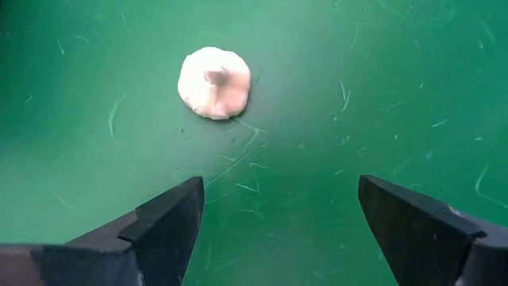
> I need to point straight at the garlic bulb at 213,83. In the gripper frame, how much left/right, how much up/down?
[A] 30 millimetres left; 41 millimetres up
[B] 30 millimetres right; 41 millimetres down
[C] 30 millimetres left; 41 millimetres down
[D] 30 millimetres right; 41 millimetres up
A
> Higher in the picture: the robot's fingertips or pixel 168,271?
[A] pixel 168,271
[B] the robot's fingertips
B
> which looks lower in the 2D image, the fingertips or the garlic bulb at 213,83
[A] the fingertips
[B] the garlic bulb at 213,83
A
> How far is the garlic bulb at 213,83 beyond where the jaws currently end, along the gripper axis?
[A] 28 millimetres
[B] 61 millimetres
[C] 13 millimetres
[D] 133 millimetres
A
